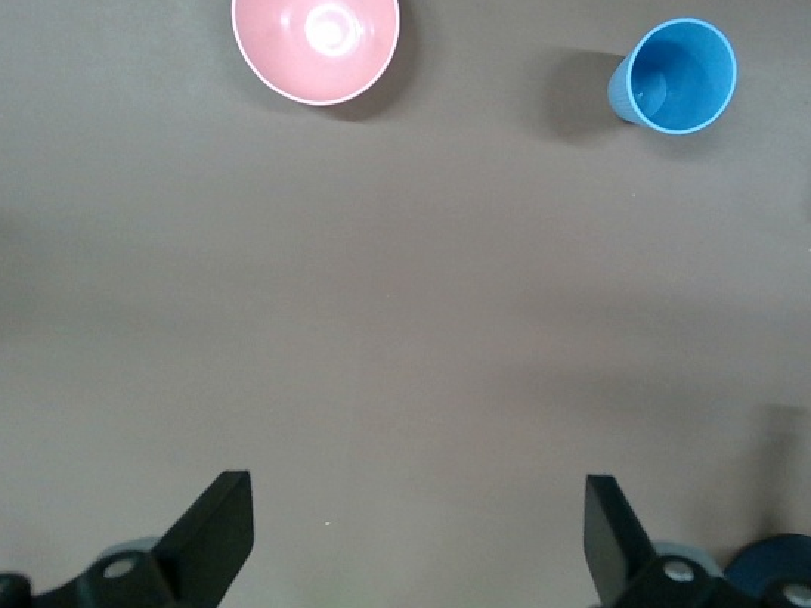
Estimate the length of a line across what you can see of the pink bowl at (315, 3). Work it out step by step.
Real size ≈ 13.4 cm
Opposite edges: (232, 15), (398, 15)
Apparent size = 398 - 232 = 166 px
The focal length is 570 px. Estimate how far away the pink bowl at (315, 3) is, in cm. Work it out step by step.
Distance from the camera = focal length * real size / apparent size = 570 * 13.4 / 166 = 46.0 cm
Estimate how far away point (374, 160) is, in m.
0.54
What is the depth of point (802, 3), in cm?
51.5
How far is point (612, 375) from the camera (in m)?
0.59
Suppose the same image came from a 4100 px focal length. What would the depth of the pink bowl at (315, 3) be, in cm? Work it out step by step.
Distance from the camera = focal length * real size / apparent size = 4100 * 13.4 / 166 = 331.0 cm
